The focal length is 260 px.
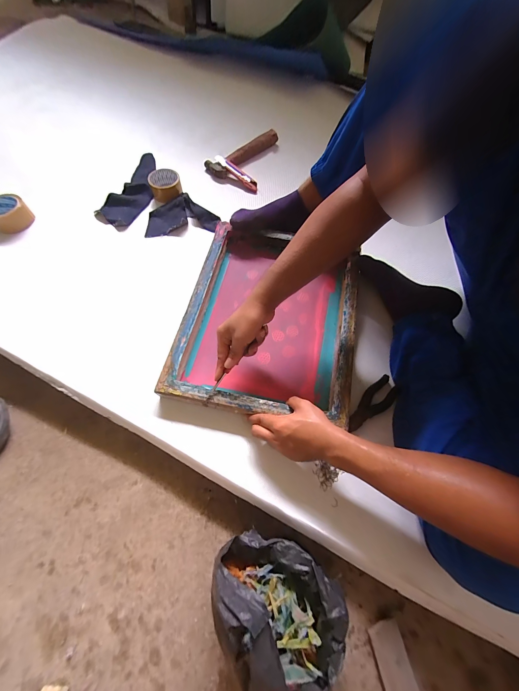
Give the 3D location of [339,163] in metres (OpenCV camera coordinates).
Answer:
(0.155, -0.354, 0.502)

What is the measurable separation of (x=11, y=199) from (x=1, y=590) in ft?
2.76

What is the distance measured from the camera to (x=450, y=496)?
30.7 cm

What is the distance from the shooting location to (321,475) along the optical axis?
459 mm

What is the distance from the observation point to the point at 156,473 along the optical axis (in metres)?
0.51

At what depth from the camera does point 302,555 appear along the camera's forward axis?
370 millimetres

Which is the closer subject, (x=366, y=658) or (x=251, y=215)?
(x=366, y=658)

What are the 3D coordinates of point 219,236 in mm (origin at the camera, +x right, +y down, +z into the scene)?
(-97, -265, 628)

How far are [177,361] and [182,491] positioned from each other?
0.26 m

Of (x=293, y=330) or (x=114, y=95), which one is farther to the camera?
(x=114, y=95)

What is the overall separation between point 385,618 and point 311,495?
231 mm

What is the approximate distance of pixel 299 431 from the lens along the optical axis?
0.41 m

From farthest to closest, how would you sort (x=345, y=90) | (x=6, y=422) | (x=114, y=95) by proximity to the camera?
(x=345, y=90)
(x=114, y=95)
(x=6, y=422)

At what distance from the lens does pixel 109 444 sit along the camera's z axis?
1.732 ft

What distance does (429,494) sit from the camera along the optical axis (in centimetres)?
31.9

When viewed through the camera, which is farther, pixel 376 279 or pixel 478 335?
pixel 376 279

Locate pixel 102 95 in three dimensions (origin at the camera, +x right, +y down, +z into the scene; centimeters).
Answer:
(-47.8, -76.3, 78.7)

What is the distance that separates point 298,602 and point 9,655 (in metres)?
0.46

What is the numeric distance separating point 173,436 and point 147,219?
0.56 metres

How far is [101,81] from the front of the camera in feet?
2.52

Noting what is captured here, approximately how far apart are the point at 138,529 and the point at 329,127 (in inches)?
53.56

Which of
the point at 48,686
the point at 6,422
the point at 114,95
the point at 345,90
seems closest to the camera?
the point at 48,686

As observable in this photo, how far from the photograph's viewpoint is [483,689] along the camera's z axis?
1.300ft
